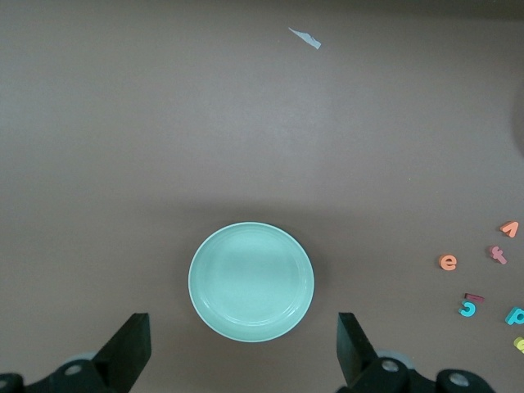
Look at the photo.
The straight-line distance between the gripper tips and the green plate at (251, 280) is 36.2 centimetres.
